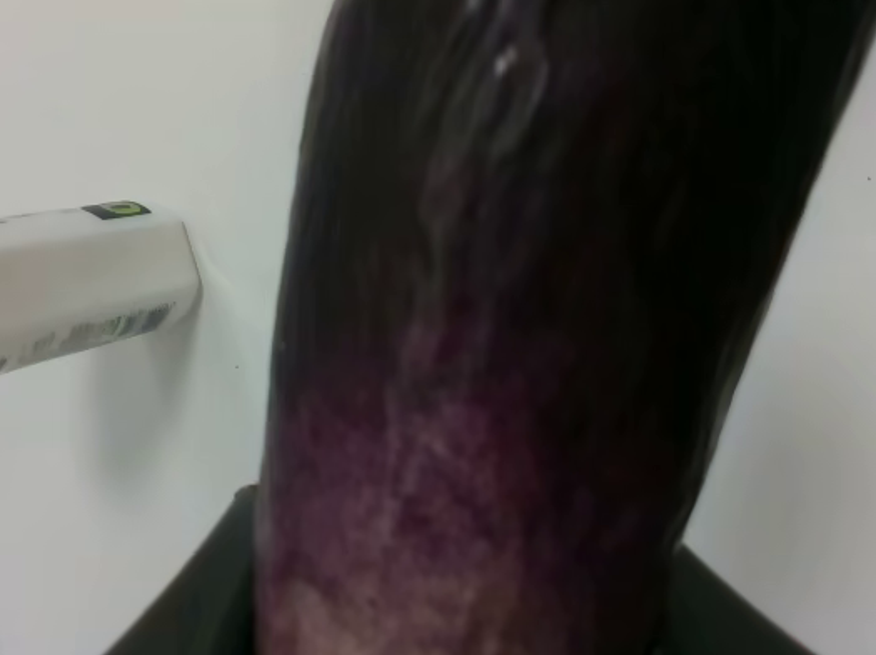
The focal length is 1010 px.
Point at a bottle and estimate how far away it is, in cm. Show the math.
Pixel: (30, 290)
Endpoints: (4, 219), (39, 361)
Apparent span = √((39 - 4)² + (361 - 219)²) = 146 px
Actual span ≈ 5.1 cm
Depth = focal length · actual span / apparent span = 1010 · 5.1 / 146 = 35.3 cm
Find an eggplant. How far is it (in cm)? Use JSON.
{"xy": [529, 299], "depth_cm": 6.9}
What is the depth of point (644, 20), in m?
0.064
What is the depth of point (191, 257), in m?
0.409
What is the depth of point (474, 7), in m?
0.065
